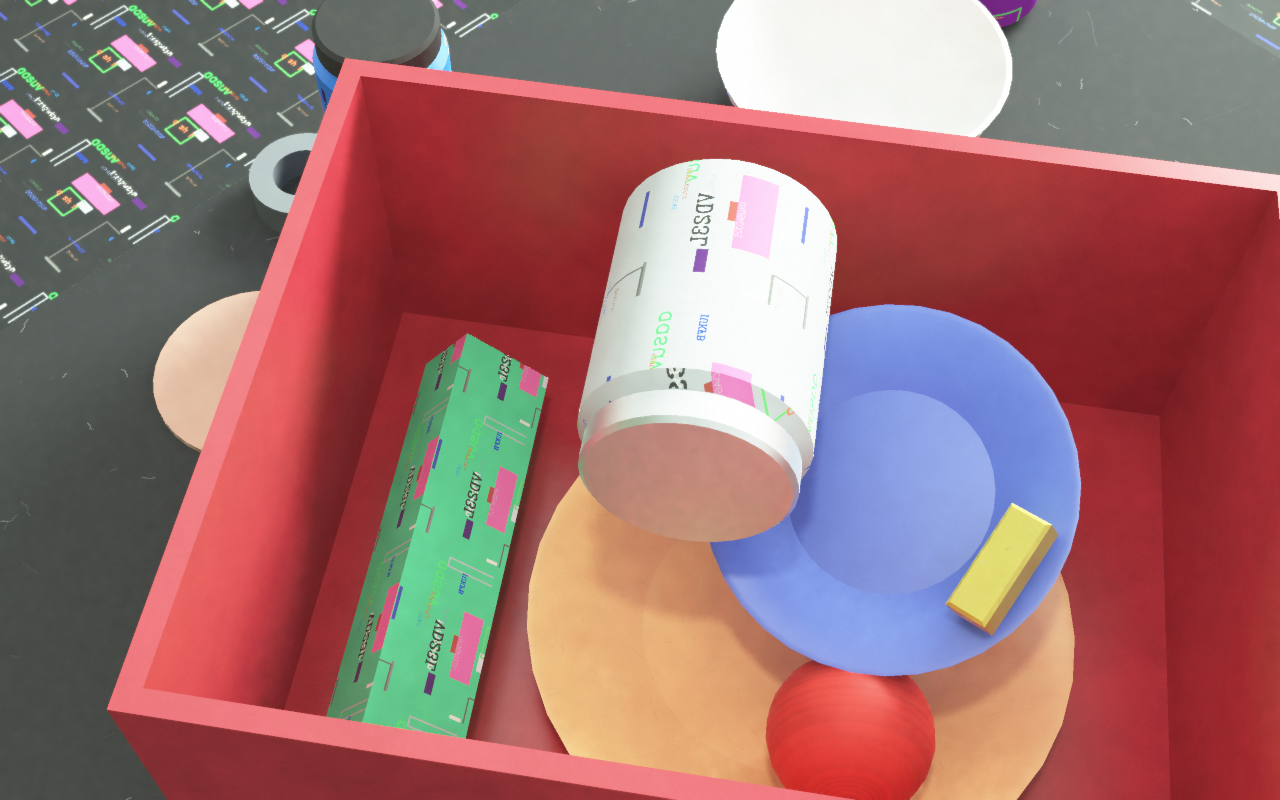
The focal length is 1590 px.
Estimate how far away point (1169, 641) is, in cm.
71.3
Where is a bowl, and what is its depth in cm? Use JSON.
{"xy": [868, 61], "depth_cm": 91.6}
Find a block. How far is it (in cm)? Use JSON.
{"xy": [1002, 569], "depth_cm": 61.2}
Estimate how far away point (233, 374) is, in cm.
59.0
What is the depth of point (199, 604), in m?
0.56
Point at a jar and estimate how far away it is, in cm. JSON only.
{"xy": [709, 352], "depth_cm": 56.4}
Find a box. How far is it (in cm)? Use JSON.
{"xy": [442, 545], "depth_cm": 68.5}
